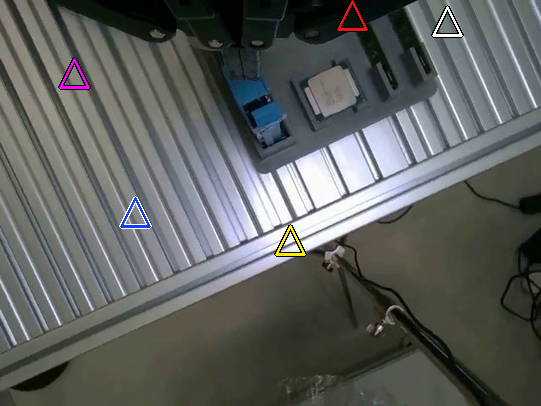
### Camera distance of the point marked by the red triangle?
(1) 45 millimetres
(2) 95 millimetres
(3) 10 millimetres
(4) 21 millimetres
(2)

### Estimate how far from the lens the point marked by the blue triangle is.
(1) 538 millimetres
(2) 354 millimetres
(2)

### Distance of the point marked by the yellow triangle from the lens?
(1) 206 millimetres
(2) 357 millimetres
(2)

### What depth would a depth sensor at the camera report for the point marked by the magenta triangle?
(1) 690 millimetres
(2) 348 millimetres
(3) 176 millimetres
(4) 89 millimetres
(2)

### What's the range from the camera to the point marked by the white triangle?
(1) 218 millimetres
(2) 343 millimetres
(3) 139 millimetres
(2)

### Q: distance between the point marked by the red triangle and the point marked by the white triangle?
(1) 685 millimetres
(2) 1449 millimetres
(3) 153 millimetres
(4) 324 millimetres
(4)

